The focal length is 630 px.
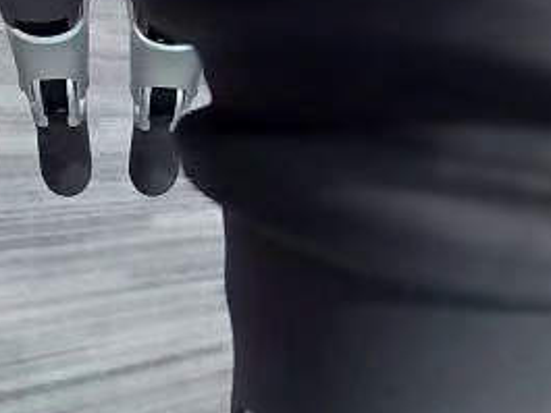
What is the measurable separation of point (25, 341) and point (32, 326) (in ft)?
0.052

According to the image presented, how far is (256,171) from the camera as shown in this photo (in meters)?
0.064

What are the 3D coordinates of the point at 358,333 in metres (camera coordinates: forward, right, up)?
(0.066, 0.008, -0.013)

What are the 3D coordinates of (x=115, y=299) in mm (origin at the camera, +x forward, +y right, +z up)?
(660, -174, -100)

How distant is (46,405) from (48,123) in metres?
0.501

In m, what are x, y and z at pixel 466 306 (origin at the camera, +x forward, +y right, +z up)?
(0.063, 0.018, -0.010)

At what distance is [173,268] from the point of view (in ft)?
2.359

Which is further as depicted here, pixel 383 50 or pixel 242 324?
pixel 242 324

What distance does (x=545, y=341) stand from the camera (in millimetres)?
67

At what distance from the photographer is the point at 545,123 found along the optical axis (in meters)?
0.056

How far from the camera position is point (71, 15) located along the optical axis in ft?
0.426

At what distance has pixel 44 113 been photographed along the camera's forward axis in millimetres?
161

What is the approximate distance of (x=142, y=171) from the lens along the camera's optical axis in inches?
6.26

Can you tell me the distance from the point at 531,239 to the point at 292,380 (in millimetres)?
29

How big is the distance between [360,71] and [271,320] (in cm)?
3.0

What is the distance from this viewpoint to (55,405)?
0.588 meters

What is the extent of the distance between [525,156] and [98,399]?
24.88 inches

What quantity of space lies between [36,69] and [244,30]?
0.352ft

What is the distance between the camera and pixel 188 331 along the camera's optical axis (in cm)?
71.3
